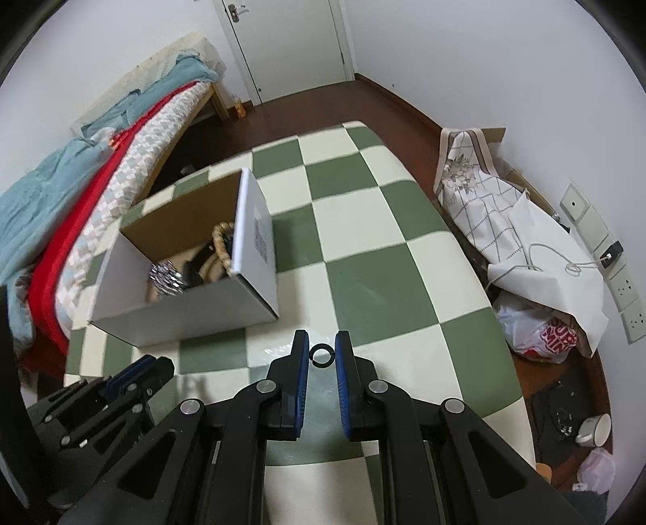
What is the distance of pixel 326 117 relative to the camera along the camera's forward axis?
1345 mm

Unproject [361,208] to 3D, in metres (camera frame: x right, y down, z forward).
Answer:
(0.041, -0.066, 0.243)

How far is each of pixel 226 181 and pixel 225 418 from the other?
0.677 feet

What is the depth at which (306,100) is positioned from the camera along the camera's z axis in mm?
1608

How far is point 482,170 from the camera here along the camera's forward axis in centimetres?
57.4

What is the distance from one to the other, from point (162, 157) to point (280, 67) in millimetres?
1538

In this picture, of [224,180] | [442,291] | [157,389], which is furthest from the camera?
[224,180]

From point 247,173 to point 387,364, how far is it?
19.0cm

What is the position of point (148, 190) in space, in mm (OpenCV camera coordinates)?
(-567, -277, 641)

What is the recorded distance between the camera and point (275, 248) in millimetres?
239

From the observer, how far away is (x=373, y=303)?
19.0 centimetres

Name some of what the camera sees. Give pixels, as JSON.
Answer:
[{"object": "white door", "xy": [291, 45]}, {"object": "small dark closed ring", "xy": [321, 355]}]

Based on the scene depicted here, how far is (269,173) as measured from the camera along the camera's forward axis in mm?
312

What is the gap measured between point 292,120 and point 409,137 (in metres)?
0.791

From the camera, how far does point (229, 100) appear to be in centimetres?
166.6

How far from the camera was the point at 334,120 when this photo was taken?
1.301 m

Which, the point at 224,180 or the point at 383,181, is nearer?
the point at 224,180

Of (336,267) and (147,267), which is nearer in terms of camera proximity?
(336,267)
